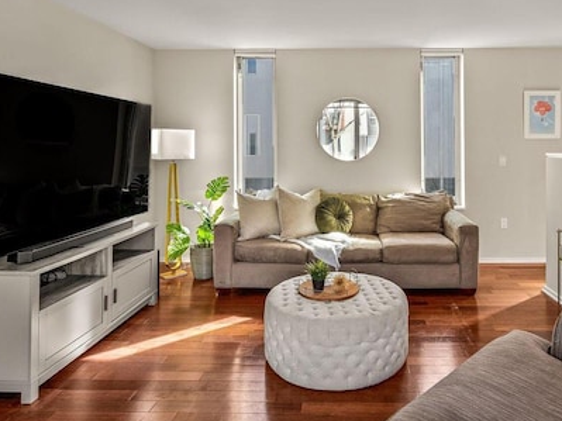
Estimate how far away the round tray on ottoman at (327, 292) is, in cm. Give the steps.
Endpoints: (296, 290), (358, 292)
Physical span ≈ 38.8 cm
Span in pixels = √((358 − 296)² + (292 − 290)²) = 62 px
Focal length ≈ 440 px
Depth = focal length × physical span ÷ span in pixels = 440 × 38.8 ÷ 62 = 275.4 cm
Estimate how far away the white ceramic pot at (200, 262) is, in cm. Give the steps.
Endpoints: (201, 244), (201, 281)
Physical span ≈ 36.2 cm
Span in pixels = 281 − 244 = 37 px
Depth = focal length × physical span ÷ span in pixels = 440 × 36.2 ÷ 37 = 430.5 cm
